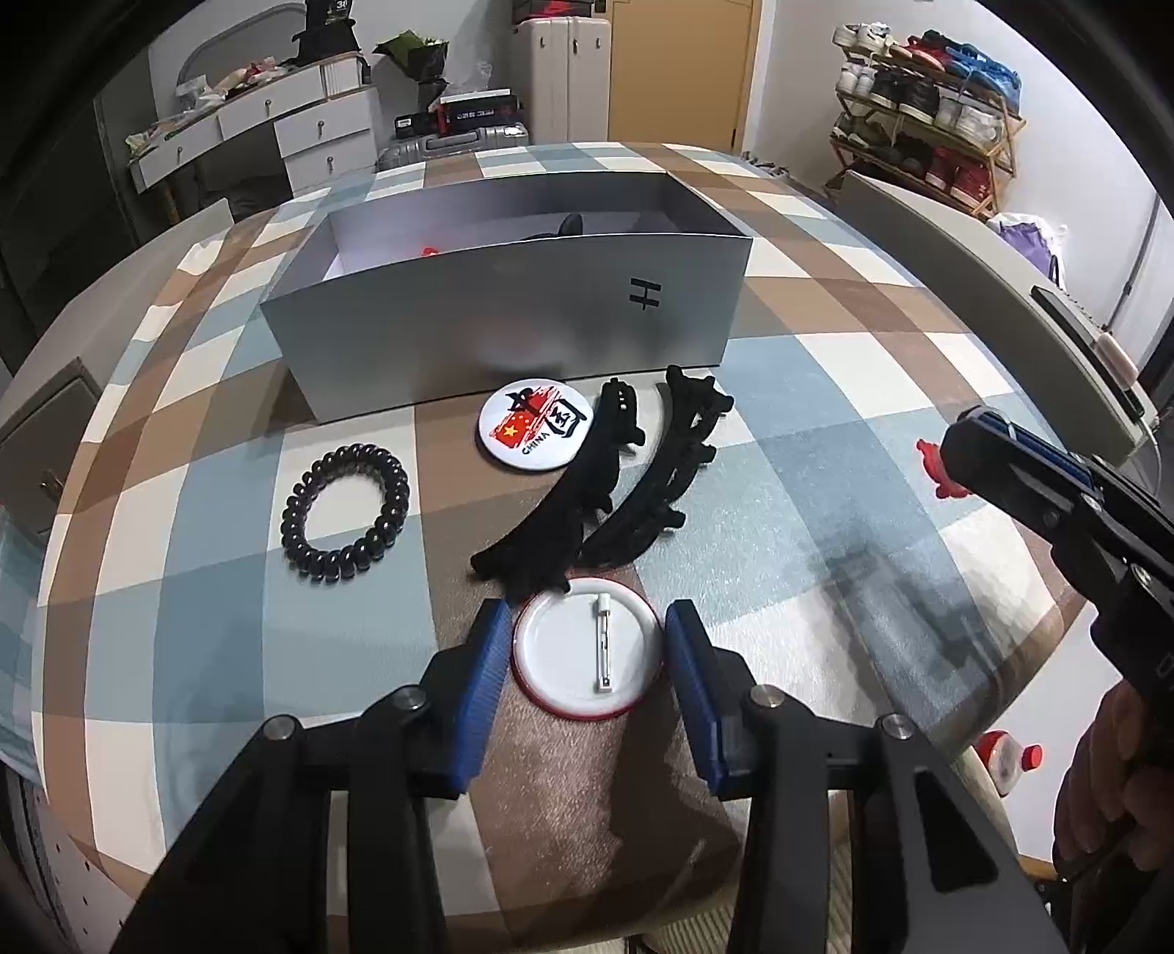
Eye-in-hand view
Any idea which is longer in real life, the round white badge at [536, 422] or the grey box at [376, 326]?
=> the grey box
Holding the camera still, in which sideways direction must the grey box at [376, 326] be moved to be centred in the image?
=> right
